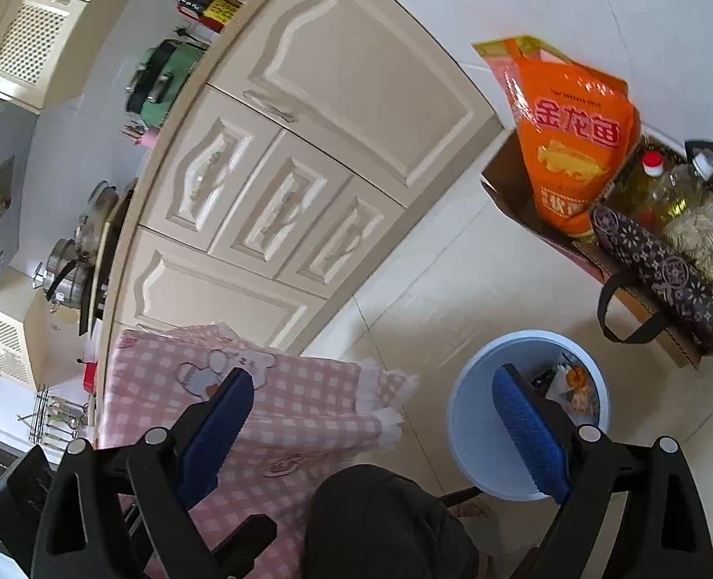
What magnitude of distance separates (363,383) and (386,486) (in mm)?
172

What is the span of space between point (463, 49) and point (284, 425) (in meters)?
0.788

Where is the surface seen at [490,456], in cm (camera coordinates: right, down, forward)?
(21.6, 27.7, 44.1)

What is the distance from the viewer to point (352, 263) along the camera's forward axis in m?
1.022

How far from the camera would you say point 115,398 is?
23.3 centimetres

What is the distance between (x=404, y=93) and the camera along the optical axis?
26.91 inches

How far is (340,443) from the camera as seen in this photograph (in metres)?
0.323

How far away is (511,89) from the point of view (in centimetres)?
42.4

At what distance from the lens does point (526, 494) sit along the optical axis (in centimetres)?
31.1

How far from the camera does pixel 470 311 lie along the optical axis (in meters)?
0.783

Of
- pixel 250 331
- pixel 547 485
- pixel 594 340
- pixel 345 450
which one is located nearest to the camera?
pixel 547 485

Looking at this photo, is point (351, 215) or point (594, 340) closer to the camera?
point (594, 340)

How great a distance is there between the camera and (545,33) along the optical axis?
28.8cm

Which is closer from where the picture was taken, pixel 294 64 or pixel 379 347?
pixel 294 64

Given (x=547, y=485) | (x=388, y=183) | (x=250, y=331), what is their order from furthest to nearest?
(x=250, y=331) > (x=388, y=183) > (x=547, y=485)

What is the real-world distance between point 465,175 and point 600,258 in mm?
655

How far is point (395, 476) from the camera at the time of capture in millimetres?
317

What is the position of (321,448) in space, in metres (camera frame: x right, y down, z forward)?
(-0.039, 0.172, 0.314)

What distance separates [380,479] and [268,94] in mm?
738

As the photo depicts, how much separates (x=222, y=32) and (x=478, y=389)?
2.813 feet

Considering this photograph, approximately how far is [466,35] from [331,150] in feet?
1.408

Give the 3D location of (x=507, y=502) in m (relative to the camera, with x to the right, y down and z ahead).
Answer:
(0.326, 0.477, 0.535)

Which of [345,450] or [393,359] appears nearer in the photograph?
[345,450]
